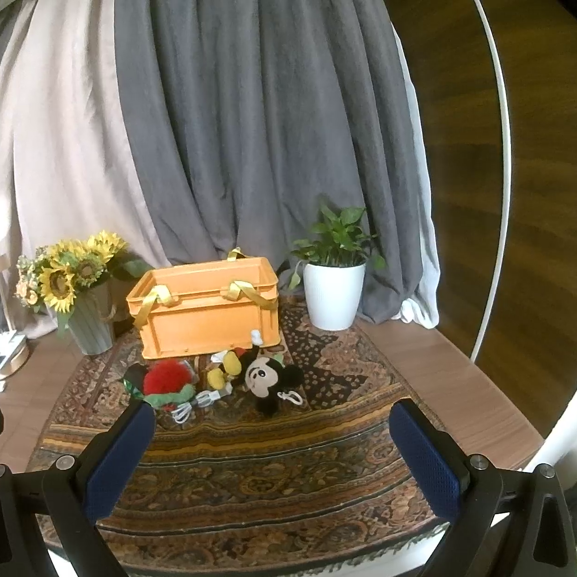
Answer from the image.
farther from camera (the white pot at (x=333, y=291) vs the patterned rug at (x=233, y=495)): The white pot.
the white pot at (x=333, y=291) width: 12 cm.
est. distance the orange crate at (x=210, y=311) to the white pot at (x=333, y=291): 25 cm.
